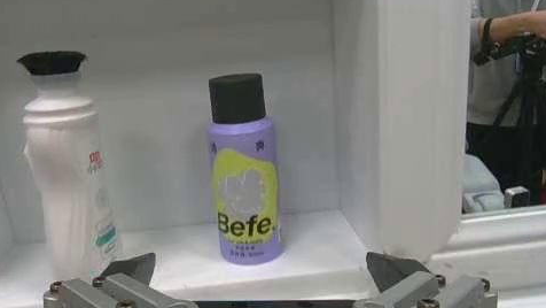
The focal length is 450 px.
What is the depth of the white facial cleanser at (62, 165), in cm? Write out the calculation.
Actual size ≈ 4.0 cm
Edges: (31, 171), (103, 158)
Size in pixels = √((103 − 31)² + (171 − 158)²) = 73 px
Depth = focal length × actual size / size in pixels = 450 × 4.0 / 73 = 24.7 cm
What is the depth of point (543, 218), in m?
0.263
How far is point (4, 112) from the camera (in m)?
0.336
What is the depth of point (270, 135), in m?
0.286
